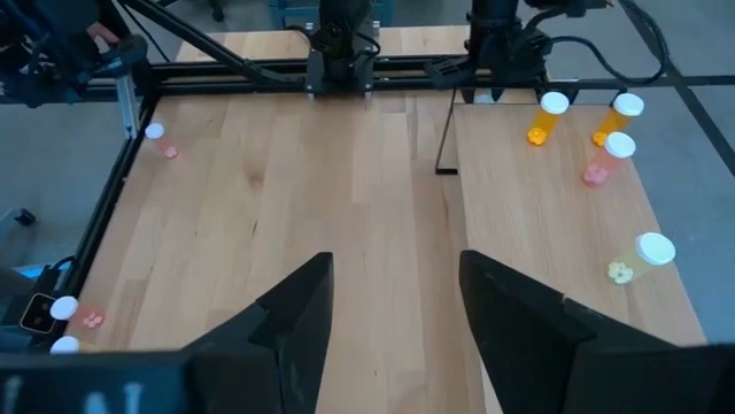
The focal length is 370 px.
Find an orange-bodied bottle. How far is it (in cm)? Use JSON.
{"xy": [154, 131], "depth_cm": 58.0}
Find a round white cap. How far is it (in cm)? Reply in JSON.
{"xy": [655, 246], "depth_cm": 29.2}
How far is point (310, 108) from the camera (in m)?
0.680
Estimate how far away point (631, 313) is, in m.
0.323
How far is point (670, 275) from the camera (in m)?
0.338
